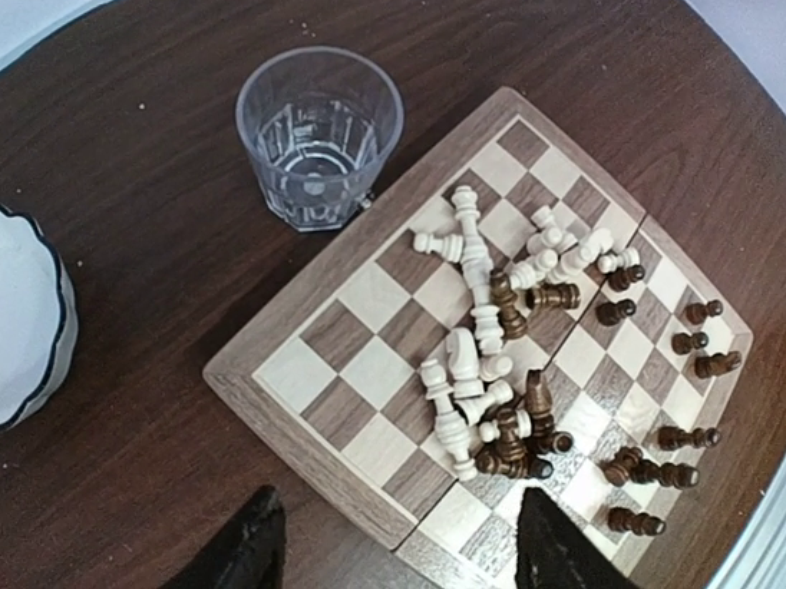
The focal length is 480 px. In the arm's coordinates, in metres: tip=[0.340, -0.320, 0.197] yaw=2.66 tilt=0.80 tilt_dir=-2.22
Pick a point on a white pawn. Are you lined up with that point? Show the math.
White pawn: at (501, 391)
Where the gripper would land if it went straight down: (350, 465)
Offset right in the picture ≈ 0.079 m
Offset up in the picture ≈ 0.040 m
Picture right, in the arm's axes = (cos(yaw), sin(yaw)) = (cos(2.66), sin(2.66)) = (-0.886, 0.463)
Picture up, in the arm's axes = (-sin(yaw), cos(yaw)) = (-0.463, -0.886)
Move = offset right × picture right + offset up × picture up = 0.079 × (-0.886, 0.463) + 0.040 × (-0.463, -0.886) = (-0.089, 0.001) m
New position = tip + move = (0.340, -0.320) + (-0.089, 0.001) = (0.251, -0.319) m
Distance to move = √((-0.089)² + 0.001²) = 0.089 m
Lined up (within 0.02 m)? 0.089 ≥ 0.02, so no
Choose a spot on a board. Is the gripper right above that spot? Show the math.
Board: at (319, 376)
Where the gripper would land if it went straight down: (350, 465)
Offset right in the picture ≈ -0.018 m
Offset up in the picture ≈ 0.048 m
Picture right, in the arm's axes = (cos(yaw), sin(yaw)) = (cos(2.66), sin(2.66)) = (-0.886, 0.463)
Picture up, in the arm's axes = (-sin(yaw), cos(yaw)) = (-0.463, -0.886)
Move = offset right × picture right + offset up × picture up = -0.018 × (-0.886, 0.463) + 0.048 × (-0.463, -0.886) = (-0.006, -0.051) m
New position = tip + move = (0.340, -0.320) + (-0.006, -0.051) = (0.334, -0.371) m
Distance to move = √((-0.006)² + (-0.051)²) = 0.051 m
Lined up (within 0.02 m)? 0.051 ≥ 0.02, so no
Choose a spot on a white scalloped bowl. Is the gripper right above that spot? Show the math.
White scalloped bowl: at (0, 297)
Where the gripper would land if it went straight down: (350, 465)
Offset right in the picture ≈ -0.236 m
Offset up in the picture ≈ 0.078 m
Picture right, in the arm's axes = (cos(yaw), sin(yaw)) = (cos(2.66), sin(2.66)) = (-0.886, 0.463)
Picture up, in the arm's axes = (-sin(yaw), cos(yaw)) = (-0.463, -0.886)
Move = offset right × picture right + offset up × picture up = -0.236 × (-0.886, 0.463) + 0.078 × (-0.463, -0.886) = (0.173, -0.178) m
New position = tip + move = (0.340, -0.320) + (0.173, -0.178) = (0.513, -0.498) m
Distance to move = √(0.173² + (-0.178)²) = 0.248 m
Lined up (within 0.02 m)? 0.248 ≥ 0.02, so no
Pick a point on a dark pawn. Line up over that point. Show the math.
Dark pawn: at (611, 313)
Where the gripper would land if it went straight down: (350, 465)
Offset right in the picture ≈ 0.159 m
Offset up in the picture ≈ 0.087 m
Picture right, in the arm's axes = (cos(yaw), sin(yaw)) = (cos(2.66), sin(2.66)) = (-0.886, 0.463)
Picture up, in the arm's axes = (-sin(yaw), cos(yaw)) = (-0.463, -0.886)
Move = offset right × picture right + offset up × picture up = 0.159 × (-0.886, 0.463) + 0.087 × (-0.463, -0.886) = (-0.181, -0.003) m
New position = tip + move = (0.340, -0.320) + (-0.181, -0.003) = (0.159, -0.323) m
Distance to move = √((-0.181)² + (-0.003)²) = 0.181 m
Lined up before moving (within 0.02 m)? 0.181 ≥ 0.02, so no
